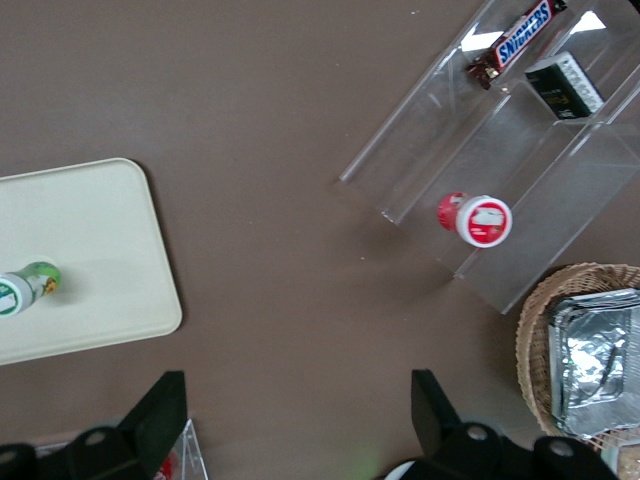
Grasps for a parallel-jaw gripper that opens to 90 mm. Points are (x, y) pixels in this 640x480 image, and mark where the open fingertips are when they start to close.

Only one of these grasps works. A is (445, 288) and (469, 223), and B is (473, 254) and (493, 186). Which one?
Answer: B

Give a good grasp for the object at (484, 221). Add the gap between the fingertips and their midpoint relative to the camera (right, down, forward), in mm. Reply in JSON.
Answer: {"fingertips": [[461, 249], [486, 187]], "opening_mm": 75, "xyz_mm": [170, -25, 437]}

